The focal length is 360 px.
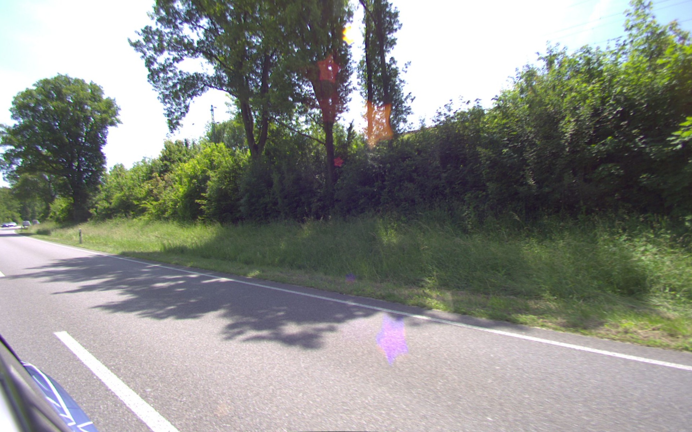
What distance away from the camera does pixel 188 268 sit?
11439mm

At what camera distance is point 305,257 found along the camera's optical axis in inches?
490

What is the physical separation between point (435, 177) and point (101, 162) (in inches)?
2399

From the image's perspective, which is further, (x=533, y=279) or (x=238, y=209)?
(x=238, y=209)

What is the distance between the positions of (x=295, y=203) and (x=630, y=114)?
14.6 m

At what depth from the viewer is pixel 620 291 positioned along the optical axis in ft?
22.6

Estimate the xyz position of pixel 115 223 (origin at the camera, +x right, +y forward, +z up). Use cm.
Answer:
(-2296, 3660, -85)

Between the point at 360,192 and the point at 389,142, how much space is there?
101 inches

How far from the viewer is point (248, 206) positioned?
2282 centimetres

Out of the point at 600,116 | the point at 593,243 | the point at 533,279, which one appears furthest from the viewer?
the point at 600,116

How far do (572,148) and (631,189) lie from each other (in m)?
1.99

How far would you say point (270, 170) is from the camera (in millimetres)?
22445

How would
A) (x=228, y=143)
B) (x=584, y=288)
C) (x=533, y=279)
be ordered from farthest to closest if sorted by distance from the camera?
(x=228, y=143) → (x=533, y=279) → (x=584, y=288)

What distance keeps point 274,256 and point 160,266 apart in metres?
3.85

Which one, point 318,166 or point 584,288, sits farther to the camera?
point 318,166

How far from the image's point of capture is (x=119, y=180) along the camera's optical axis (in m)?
42.9

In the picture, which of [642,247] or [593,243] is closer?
[642,247]

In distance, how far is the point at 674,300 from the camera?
600cm

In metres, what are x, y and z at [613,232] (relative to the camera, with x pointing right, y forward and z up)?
(6.45, 8.50, -0.40)

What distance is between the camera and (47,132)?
166ft

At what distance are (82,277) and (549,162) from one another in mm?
13698

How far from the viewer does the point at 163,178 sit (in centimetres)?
3805

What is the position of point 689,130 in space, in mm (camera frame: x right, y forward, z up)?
(7988, 8239, 1870)
